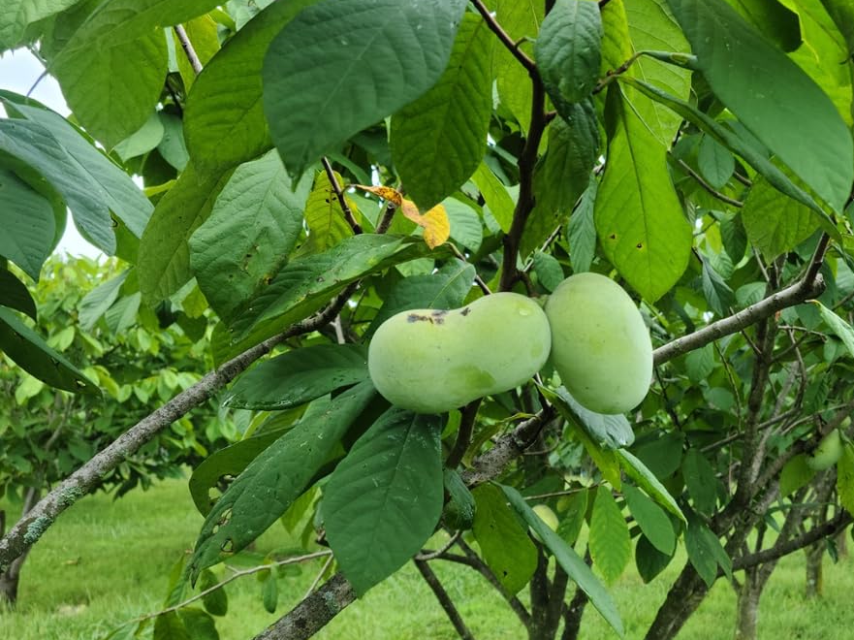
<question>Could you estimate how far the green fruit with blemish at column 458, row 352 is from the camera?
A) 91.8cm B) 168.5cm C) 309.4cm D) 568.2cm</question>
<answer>A)</answer>
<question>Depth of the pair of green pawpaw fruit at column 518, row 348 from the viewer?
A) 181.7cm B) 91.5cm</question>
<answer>B)</answer>
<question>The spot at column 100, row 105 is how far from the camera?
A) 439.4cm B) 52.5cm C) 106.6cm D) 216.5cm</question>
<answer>C)</answer>
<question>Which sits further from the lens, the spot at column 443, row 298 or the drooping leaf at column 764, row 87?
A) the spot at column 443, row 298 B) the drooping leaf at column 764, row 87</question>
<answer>A)</answer>
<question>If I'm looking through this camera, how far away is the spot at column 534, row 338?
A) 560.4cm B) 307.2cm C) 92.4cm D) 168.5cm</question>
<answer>C)</answer>
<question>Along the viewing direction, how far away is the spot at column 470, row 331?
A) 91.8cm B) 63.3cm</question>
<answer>A)</answer>
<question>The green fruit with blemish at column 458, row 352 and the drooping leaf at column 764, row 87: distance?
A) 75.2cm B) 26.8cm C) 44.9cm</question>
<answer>B)</answer>
